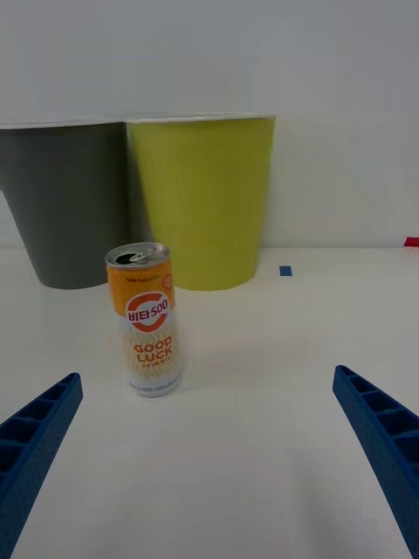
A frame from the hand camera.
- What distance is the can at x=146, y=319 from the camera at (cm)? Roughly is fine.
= 27
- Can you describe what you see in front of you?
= An opened orange and white drink can stands on a white surface in front of a dark gray bin and a yellow-green bin, with my blue gripper fingers at the sides.
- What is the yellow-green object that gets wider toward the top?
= It is a bin, like a wastebasket.
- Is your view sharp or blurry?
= Fairly sharp, slightly soft
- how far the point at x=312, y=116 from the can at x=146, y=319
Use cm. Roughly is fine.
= 46
